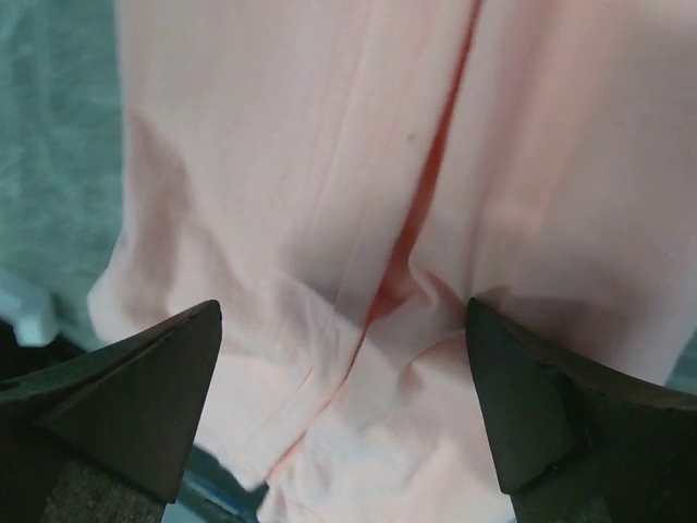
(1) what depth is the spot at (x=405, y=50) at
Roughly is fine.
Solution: approximately 13 cm
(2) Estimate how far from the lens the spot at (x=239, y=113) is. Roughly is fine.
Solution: approximately 16 cm
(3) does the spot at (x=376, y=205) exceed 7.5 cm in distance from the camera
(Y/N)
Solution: Y
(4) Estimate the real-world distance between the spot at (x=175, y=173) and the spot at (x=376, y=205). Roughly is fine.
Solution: approximately 10 cm
